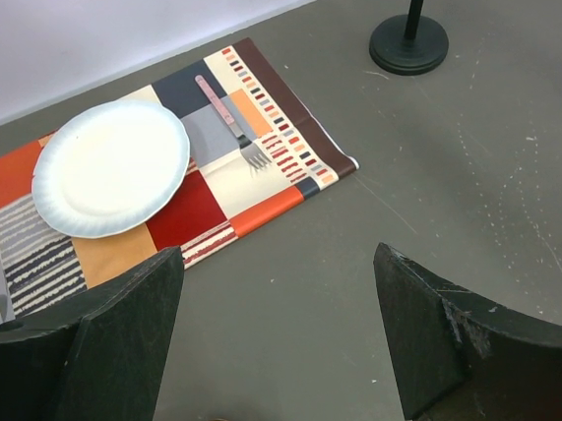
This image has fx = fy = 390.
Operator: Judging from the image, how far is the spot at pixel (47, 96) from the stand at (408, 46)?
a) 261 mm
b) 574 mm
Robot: b)
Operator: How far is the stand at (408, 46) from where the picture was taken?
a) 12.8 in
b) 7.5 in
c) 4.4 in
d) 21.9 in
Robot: d)
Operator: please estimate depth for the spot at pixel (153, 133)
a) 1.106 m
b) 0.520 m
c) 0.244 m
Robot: b)
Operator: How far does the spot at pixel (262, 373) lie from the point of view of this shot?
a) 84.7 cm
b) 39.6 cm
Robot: b)
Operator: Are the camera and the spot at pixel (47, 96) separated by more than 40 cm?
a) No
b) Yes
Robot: b)
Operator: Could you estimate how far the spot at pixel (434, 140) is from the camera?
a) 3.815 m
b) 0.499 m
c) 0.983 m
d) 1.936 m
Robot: b)
